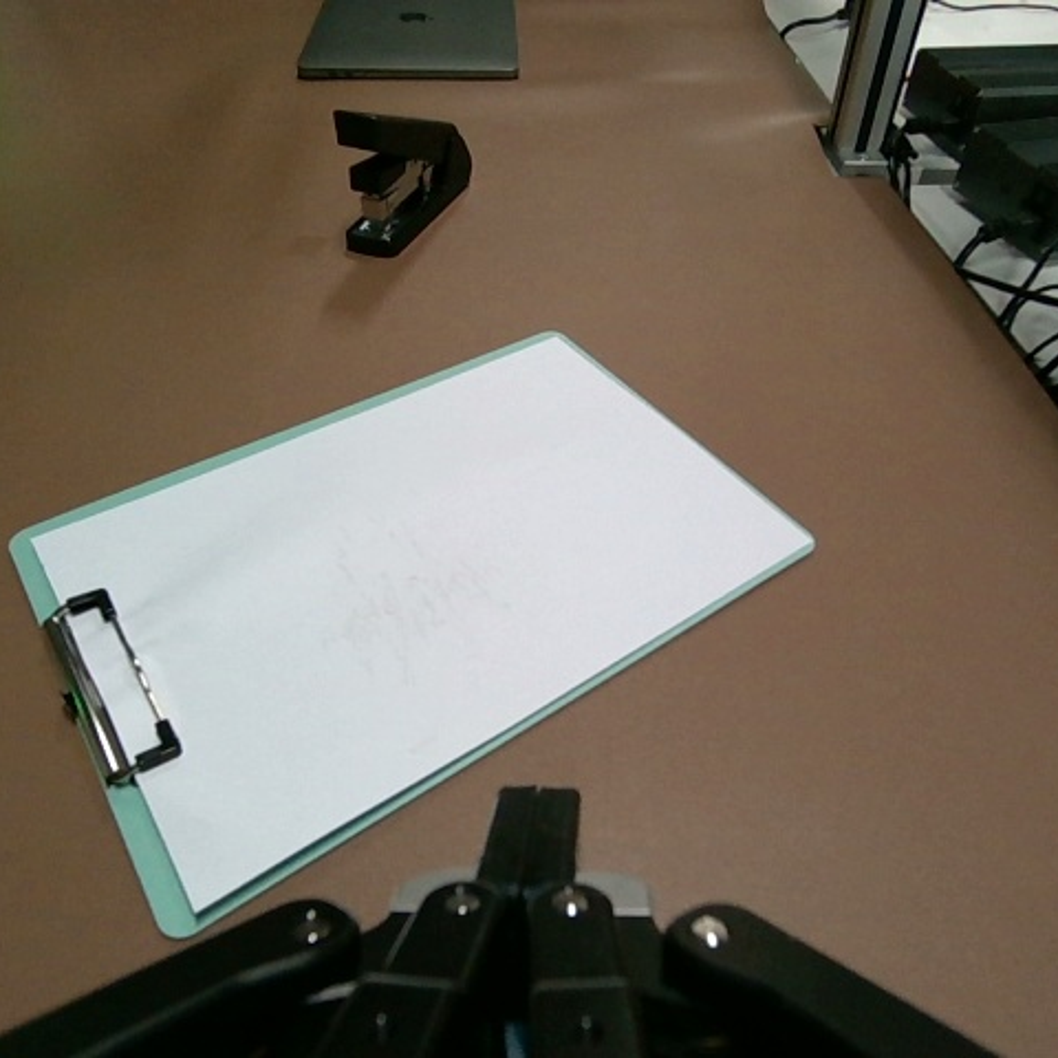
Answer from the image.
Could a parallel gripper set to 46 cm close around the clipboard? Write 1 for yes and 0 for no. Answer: 1
